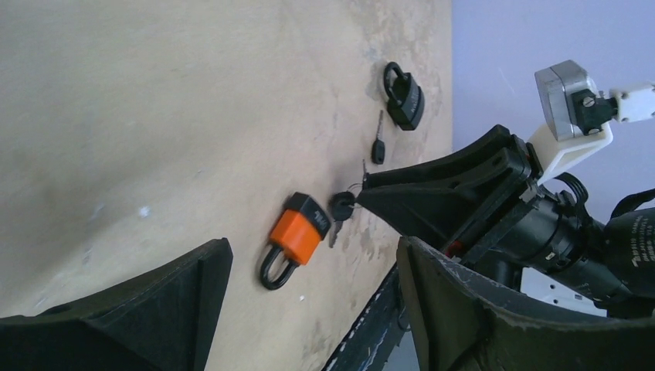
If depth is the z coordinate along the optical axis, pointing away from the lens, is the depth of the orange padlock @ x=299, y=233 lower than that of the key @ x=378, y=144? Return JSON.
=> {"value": "yes"}
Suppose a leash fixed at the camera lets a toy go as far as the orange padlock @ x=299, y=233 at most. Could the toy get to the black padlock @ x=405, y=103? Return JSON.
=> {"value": "no"}
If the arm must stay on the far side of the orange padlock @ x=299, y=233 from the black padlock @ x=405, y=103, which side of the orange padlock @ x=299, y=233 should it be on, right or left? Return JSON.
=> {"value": "left"}
